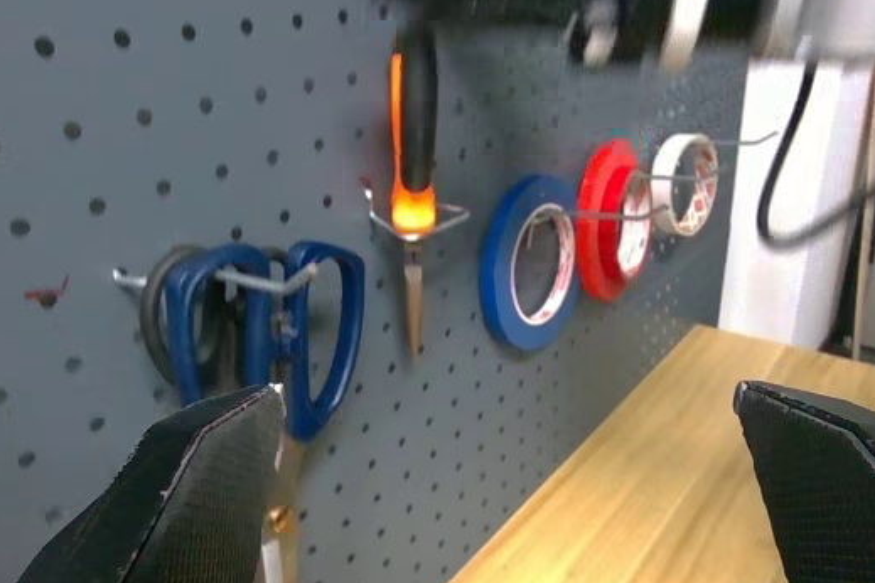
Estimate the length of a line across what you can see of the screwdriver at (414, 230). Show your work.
Actual size ≈ 15.9 cm
Endpoints: (414, 24), (414, 356)
Size in the image = 356 − 24 = 332 px
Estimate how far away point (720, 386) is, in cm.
62.3
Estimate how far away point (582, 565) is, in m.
0.445
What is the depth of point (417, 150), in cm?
28.2
